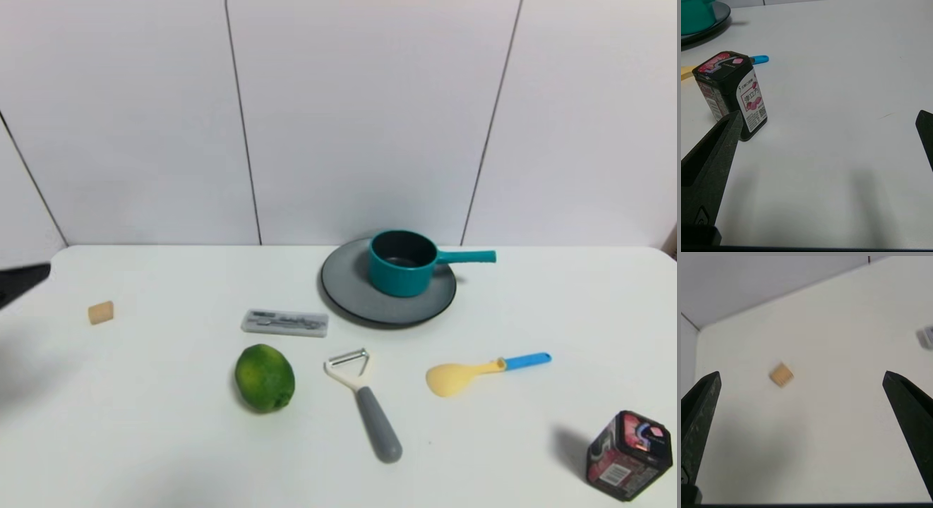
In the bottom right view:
| the small tan block @ (x=781, y=375) width estimate | 4 cm. |
